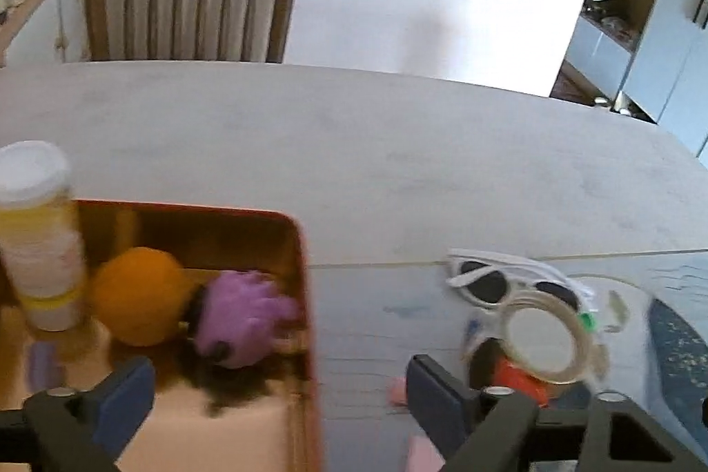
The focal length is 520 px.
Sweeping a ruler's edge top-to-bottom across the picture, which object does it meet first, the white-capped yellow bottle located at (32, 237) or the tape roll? The white-capped yellow bottle
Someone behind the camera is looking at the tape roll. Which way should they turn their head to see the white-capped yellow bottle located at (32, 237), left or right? Left
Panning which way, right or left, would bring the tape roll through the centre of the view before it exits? Right
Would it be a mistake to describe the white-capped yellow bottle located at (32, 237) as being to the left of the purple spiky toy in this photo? No
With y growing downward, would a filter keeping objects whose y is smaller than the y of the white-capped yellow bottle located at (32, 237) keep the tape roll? No
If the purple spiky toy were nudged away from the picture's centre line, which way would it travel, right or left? Left
